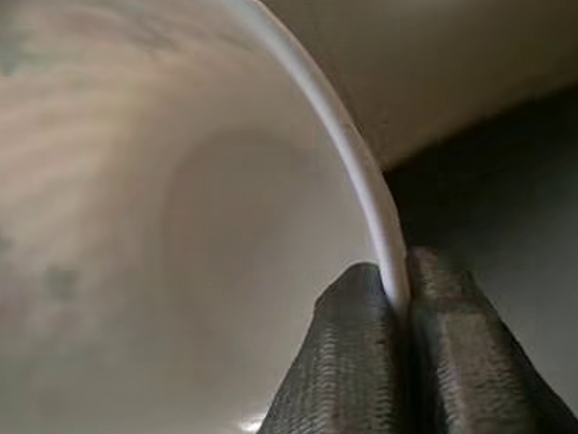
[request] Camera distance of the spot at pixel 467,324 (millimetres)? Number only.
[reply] 68
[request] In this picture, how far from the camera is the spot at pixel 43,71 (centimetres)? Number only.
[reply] 14
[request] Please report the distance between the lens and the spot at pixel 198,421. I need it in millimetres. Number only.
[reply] 167
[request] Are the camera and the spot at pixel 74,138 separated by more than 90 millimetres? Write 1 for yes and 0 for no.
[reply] 1
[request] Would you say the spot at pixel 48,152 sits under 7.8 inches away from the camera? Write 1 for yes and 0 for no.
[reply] 1
